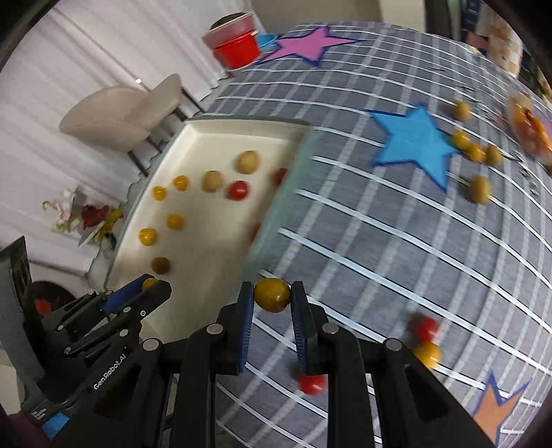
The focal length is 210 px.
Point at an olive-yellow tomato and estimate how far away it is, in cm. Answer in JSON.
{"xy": [272, 295], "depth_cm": 11.7}
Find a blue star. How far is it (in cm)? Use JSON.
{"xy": [414, 141], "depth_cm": 17.3}
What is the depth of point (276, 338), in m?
0.172
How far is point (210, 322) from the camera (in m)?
0.197
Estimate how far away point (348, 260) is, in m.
0.170
